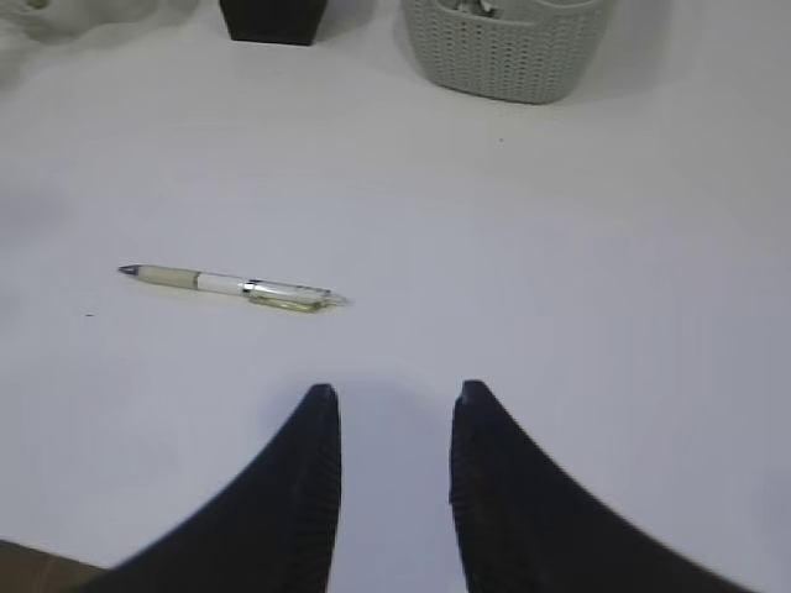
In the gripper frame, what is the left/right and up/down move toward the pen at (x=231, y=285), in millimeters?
Move the gripper 96 mm left and 92 mm down.
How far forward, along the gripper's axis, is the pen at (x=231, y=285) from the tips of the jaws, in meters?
Around 0.245 m forward.
